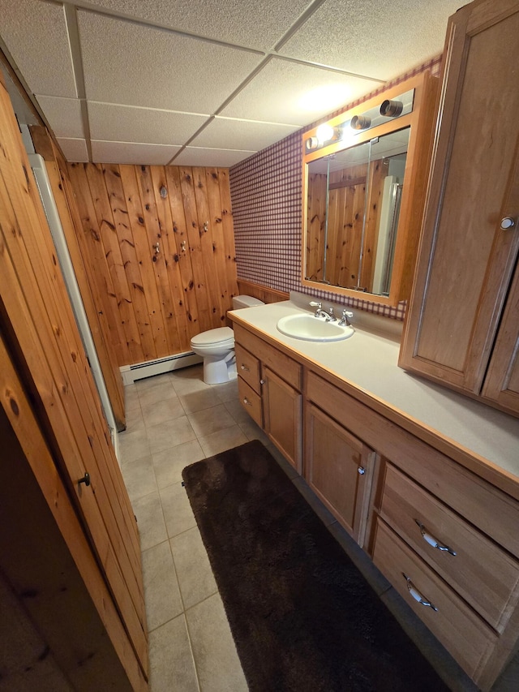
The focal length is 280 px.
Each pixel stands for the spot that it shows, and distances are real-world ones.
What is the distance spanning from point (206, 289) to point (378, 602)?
2725 millimetres

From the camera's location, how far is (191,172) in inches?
104

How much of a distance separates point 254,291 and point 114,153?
1532 millimetres

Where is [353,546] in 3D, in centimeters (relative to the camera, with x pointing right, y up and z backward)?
(44, -94, -133)

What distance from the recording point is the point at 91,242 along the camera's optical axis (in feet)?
8.06

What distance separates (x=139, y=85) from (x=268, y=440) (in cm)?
201

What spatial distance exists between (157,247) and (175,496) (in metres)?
2.16

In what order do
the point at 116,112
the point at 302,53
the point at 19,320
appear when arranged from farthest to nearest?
1. the point at 116,112
2. the point at 302,53
3. the point at 19,320

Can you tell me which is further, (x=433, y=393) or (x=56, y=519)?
(x=433, y=393)

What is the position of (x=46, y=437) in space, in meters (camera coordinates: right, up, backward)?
(-0.43, -0.19, -0.58)

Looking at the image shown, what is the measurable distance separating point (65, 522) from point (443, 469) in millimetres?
928

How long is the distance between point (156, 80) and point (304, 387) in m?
1.41

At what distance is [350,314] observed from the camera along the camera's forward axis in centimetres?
158

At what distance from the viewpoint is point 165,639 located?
1062 millimetres

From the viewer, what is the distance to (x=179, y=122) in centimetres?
157

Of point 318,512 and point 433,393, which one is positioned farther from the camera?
point 318,512

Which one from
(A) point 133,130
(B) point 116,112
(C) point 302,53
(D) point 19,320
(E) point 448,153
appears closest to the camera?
(D) point 19,320

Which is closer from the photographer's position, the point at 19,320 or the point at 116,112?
the point at 19,320

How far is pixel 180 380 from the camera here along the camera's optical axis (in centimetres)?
291

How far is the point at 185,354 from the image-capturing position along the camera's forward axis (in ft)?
10.2

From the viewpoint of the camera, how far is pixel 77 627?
0.64 metres

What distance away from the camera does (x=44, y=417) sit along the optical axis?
558mm

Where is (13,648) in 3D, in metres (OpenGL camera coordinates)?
(-0.53, -0.65, -0.61)
